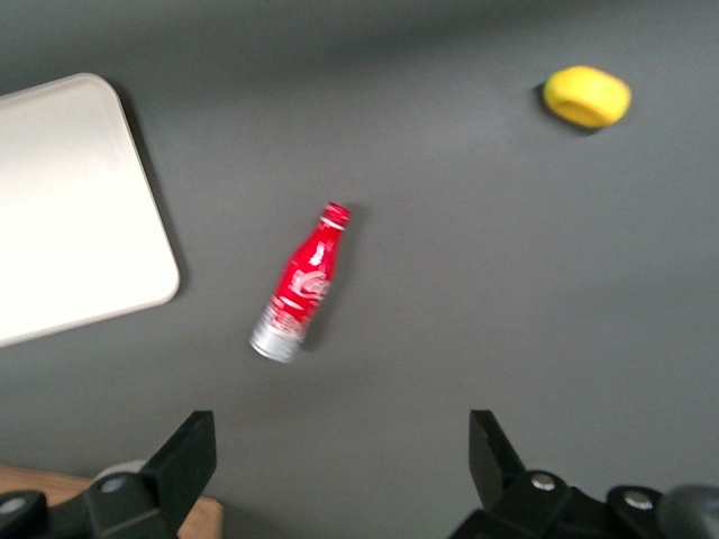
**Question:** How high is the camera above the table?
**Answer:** approximately 504 millimetres

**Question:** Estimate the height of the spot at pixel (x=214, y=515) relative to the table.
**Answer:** approximately 21 millimetres

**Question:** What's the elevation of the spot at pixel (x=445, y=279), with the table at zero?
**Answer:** approximately 0 millimetres

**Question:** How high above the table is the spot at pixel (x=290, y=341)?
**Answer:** approximately 31 millimetres

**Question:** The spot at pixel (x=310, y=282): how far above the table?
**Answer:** approximately 35 millimetres

